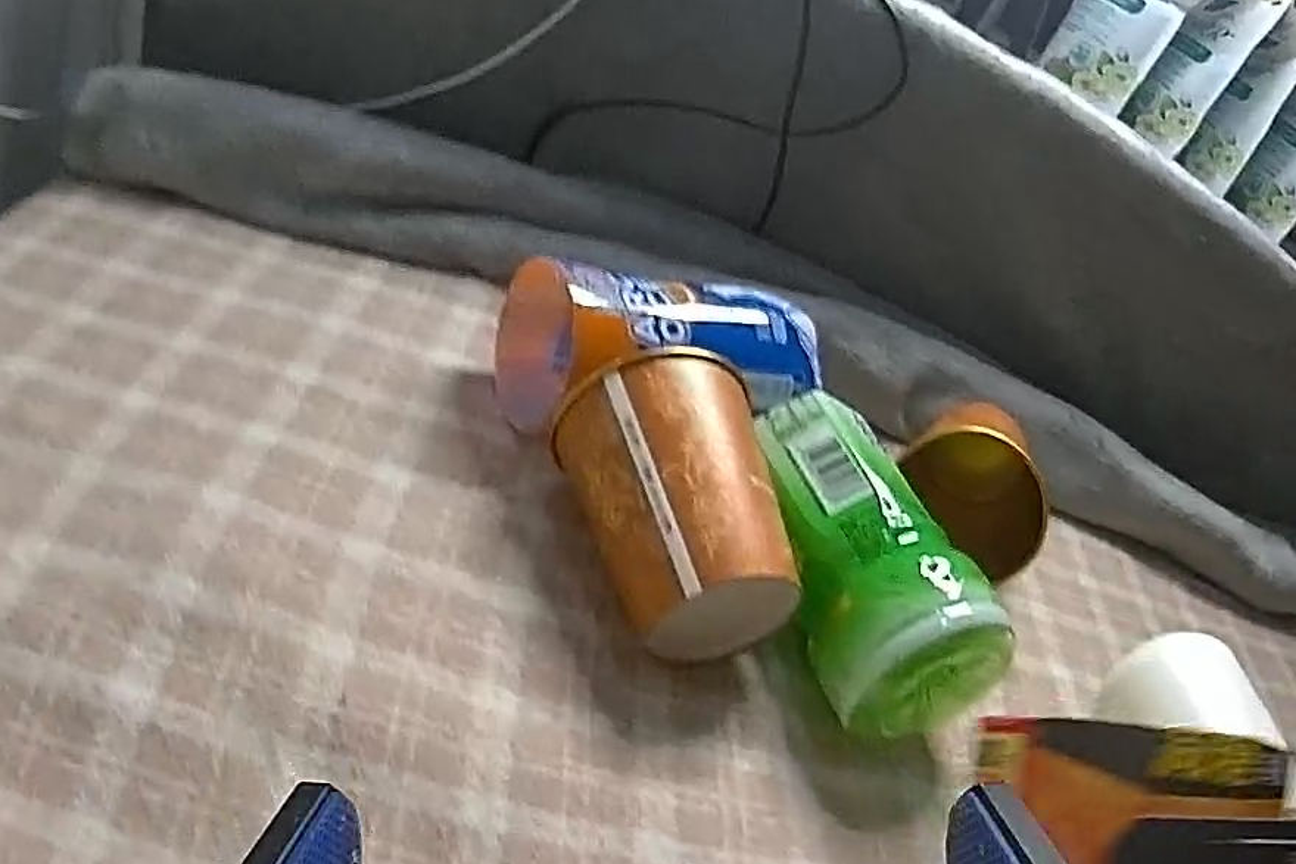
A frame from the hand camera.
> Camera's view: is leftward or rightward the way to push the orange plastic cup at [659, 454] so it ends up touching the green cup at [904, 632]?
rightward
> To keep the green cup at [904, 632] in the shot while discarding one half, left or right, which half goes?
left
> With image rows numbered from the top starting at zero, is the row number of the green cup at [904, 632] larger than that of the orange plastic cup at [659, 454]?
yes
